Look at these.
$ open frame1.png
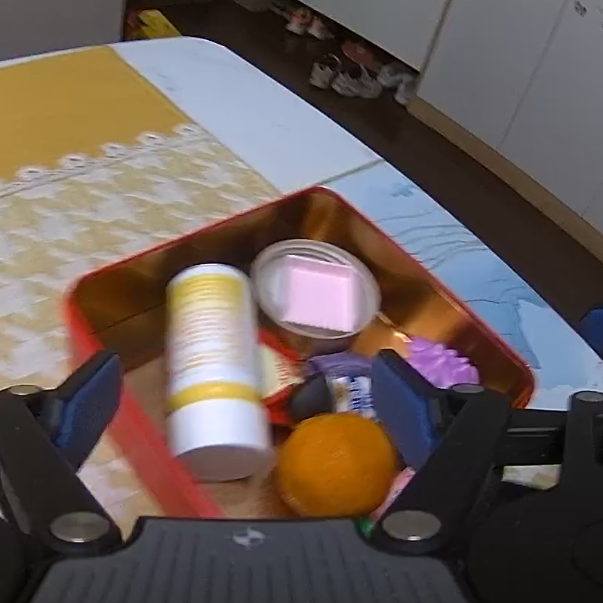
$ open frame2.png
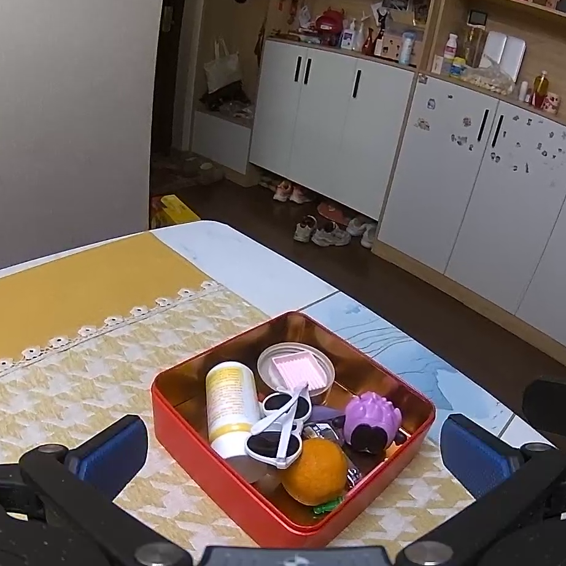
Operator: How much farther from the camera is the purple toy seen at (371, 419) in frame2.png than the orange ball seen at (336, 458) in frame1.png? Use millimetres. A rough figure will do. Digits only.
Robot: 159
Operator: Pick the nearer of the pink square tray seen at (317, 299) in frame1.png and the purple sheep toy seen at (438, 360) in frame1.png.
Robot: purple sheep toy
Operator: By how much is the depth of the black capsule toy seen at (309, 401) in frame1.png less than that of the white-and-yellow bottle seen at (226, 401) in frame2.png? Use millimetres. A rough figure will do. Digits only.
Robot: 107
